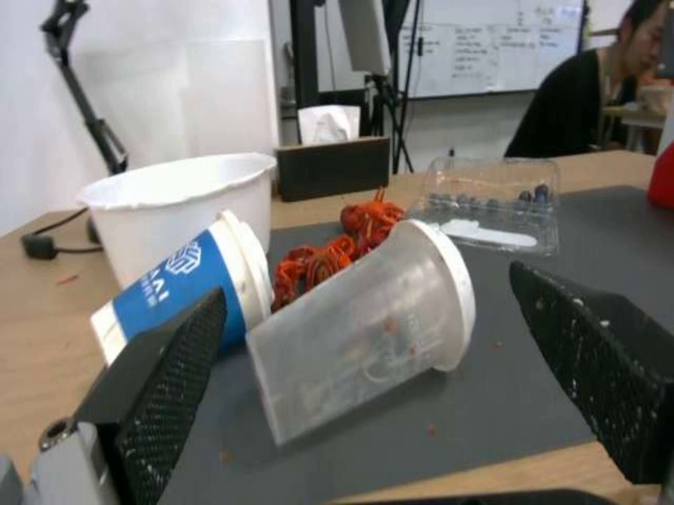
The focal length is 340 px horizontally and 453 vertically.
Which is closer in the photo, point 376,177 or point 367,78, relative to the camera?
point 376,177

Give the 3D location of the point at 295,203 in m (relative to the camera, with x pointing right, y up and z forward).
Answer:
(-0.077, 0.077, 0.668)

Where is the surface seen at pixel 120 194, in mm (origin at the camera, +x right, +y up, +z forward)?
(-290, 62, 458)

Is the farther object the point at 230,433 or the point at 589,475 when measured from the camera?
the point at 230,433

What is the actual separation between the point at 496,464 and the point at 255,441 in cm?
15.0

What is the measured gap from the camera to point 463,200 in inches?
21.39

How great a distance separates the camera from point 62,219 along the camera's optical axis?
673mm

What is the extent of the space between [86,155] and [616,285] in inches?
35.31

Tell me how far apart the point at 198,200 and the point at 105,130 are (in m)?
0.372

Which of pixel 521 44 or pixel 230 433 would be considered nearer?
pixel 230 433

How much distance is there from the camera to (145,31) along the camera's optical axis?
655mm

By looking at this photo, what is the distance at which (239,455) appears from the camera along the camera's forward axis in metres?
0.219

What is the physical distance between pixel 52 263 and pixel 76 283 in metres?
0.104

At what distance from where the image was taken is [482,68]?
247.6 cm

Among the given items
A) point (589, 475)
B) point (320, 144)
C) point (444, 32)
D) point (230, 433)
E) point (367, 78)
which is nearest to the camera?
point (589, 475)

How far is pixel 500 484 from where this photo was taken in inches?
7.54

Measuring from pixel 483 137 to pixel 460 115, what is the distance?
25.7 cm

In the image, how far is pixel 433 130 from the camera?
8.921 feet

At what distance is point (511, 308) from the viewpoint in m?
0.325

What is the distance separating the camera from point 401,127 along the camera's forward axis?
6.413 ft

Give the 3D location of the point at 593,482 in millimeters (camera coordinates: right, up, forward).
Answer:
(144, -95, 188)

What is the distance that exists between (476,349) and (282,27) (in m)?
2.772

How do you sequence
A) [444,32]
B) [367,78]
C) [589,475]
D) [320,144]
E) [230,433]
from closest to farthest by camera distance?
[589,475]
[230,433]
[320,144]
[367,78]
[444,32]
